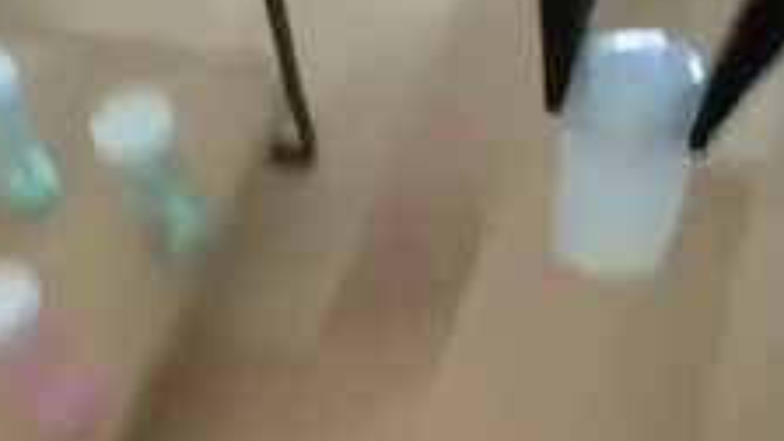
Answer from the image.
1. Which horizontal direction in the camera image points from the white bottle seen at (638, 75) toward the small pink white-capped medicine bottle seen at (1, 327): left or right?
left
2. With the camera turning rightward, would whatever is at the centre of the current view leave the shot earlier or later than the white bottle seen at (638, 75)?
earlier
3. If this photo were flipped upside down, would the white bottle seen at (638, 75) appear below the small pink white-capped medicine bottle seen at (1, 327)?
yes
